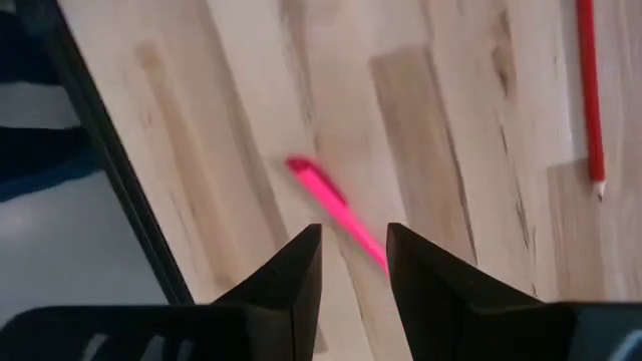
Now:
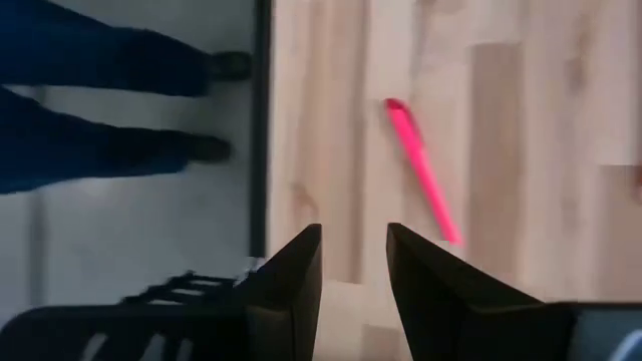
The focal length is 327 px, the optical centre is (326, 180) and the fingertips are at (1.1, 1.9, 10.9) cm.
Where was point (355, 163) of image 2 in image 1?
[277, 238]
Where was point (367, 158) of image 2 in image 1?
[289, 229]
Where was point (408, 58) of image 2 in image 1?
[294, 92]
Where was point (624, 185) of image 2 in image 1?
[575, 182]
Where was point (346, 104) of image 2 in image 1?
[240, 173]
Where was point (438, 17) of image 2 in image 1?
[316, 28]
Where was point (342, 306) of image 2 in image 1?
out of view
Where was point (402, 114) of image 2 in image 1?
[313, 173]
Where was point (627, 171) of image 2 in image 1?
[575, 167]
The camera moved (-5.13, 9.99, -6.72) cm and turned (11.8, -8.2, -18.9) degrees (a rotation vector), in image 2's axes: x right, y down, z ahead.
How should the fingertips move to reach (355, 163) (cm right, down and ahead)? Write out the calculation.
In image 1: (277, 238)
Lens distortion: small
Without the rotation = (277, 238) rotated by (-11.8, 8.2, 18.9) degrees = (294, 296)
Disparity in y = 296 − 163 = 133 px
Pixels from centre = 296 − 180 = 116 px
Depth = (focal length × move down − pixels from centre × move ahead) / disparity = (327 × 9.99 − 116 × (-6.72)) / 133 = (3266.73 − (-779.52)) / 133 = 4046.25 / 133 = 30.4 cm
Right of the camera = (x − centre x) × depth / focal length = (355 − 326) × 30.4 / 327 = 2.7 cm
Down from the camera = (y − centre y) × depth / focal length = (163 − 180) × 30.4 / 327 = -1.6 cm
From the fingertips = (right, down, depth) − fingertips = (2.7, -1.6, 30.4) − (1.1, 1.9, 10.9) = (1.6, -3.5, 19.5) cm
If I closed now, would that point be between the fingertips? no
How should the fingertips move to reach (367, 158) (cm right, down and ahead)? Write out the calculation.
In image 1: (289, 229)
Lens distortion: small
Without the rotation = (289, 229) rotated by (-11.8, 8.2, 18.9) degrees = (309, 291)
Disparity in y = 291 − 158 = 133 px
Pixels from centre = 291 − 180 = 111 px
Depth = (focal length × move down − pixels from centre × move ahead) / disparity = (327 × 9.99 − 111 × (-6.72)) / 133 = (3266.73 − (-745.92)) / 133 = 4012.65 / 133 = 30.2 cm
Right of the camera = (x − centre x) × depth / focal length = (367 − 326) × 30.2 / 327 = 3.8 cm
Down from the camera = (y − centre y) × depth / focal length = (158 − 180) × 30.2 / 327 = -2.0 cm
From the fingertips = (right, down, depth) − fingertips = (3.8, -2.0, 30.2) − (1.1, 1.9, 10.9) = (2.7, -3.9, 19.3) cm
If I closed now, would that point be between the fingertips? no
